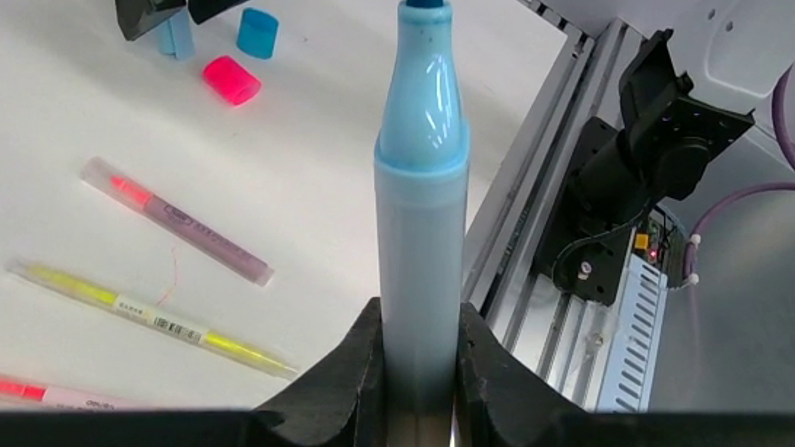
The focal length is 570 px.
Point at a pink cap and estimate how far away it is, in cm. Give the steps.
Location: (223, 72)
Edge pixels: (212, 61), (249, 98)
Size in the image = √((249 - 212)² + (98 - 61)²) = 52 px
True size ≈ 3.4 cm
Distance from the camera = focal length · true size / size in the image = 570 · 3.4 / 52 = 37.3 cm
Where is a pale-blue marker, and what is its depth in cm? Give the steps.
Location: (421, 150)
Edge pixels: (377, 214), (465, 218)
Size in the image = √((465 - 377)² + (218 - 214)²) = 88 px
True size ≈ 1.3 cm
Distance from the camera = focal length · true size / size in the image = 570 · 1.3 / 88 = 8.4 cm
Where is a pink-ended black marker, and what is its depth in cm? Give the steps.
Location: (98, 173)
Edge pixels: (86, 166), (268, 279)
Size in the image = √((268 - 86)² + (279 - 166)²) = 214 px
True size ≈ 12.3 cm
Distance from the camera = focal length · true size / size in the image = 570 · 12.3 / 214 = 32.8 cm
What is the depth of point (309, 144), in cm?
39.8
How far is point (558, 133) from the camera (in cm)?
54.2
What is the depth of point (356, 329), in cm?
12.1
